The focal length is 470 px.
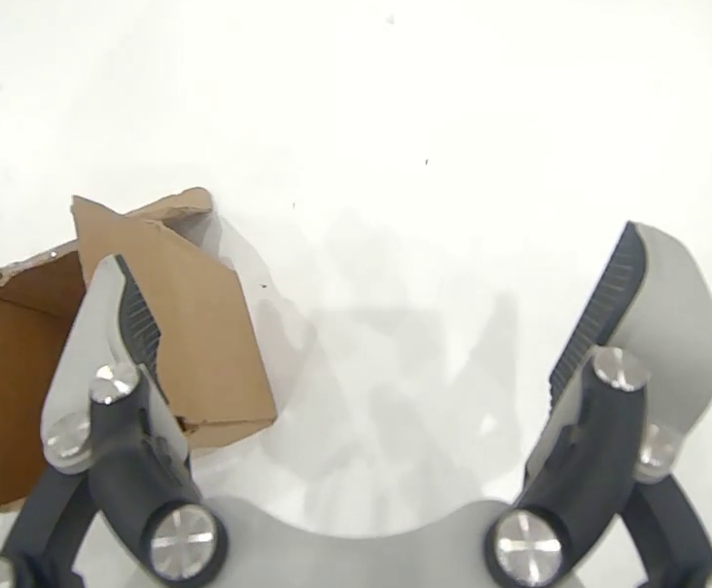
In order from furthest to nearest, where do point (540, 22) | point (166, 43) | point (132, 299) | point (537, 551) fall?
point (166, 43) > point (540, 22) > point (132, 299) > point (537, 551)

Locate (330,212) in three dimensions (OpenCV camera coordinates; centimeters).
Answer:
(-1.1, -4.5, 25.2)

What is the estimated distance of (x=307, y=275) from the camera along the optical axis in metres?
0.24

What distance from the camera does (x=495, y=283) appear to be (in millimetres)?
233

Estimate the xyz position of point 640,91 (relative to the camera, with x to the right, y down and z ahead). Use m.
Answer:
(0.161, -0.112, 0.247)

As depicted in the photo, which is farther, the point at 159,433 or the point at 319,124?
the point at 319,124

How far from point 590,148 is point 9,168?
35.5 cm

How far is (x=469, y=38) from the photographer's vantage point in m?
0.27

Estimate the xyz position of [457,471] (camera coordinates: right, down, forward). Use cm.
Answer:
(4.6, 7.7, 21.7)

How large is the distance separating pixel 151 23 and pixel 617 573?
40.3cm

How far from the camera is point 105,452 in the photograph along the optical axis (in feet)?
0.24

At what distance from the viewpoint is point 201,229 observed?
0.26 meters

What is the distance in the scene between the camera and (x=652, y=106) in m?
0.24

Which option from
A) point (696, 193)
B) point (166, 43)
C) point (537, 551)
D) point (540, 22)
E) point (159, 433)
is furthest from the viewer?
point (166, 43)

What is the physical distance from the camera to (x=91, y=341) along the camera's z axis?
9.0cm

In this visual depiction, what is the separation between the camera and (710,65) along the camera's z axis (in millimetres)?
245

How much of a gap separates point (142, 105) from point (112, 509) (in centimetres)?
28.0

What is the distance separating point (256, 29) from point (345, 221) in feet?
0.50

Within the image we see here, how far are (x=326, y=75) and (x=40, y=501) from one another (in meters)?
0.26

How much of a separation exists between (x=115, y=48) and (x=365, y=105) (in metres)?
0.19

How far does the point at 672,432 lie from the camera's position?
0.08m

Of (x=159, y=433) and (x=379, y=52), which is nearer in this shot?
(x=159, y=433)
